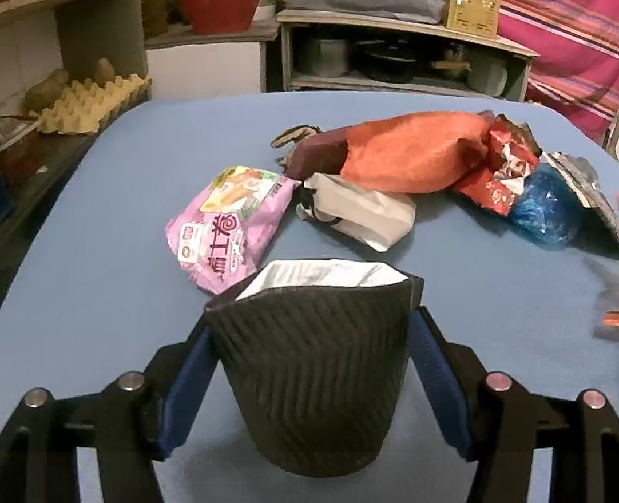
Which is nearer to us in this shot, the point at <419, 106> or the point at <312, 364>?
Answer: The point at <312, 364>
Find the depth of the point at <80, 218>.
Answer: Roughly 0.260m
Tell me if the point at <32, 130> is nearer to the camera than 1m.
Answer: Yes
